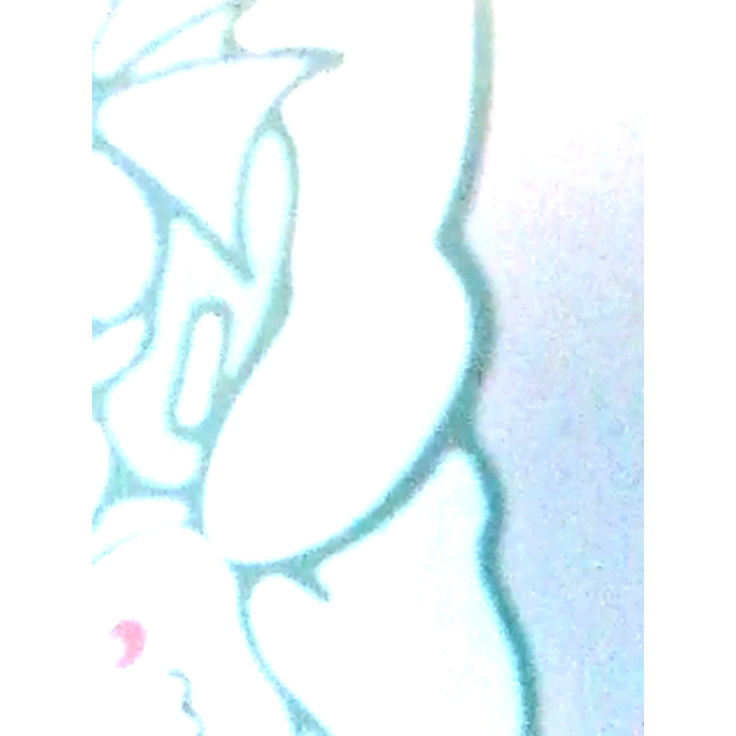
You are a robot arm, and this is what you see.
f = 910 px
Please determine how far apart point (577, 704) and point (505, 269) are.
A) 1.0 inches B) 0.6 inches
B
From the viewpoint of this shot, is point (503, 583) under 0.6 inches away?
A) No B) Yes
A
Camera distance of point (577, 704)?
1.2 inches.
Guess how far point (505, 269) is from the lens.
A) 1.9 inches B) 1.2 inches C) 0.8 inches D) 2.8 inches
B
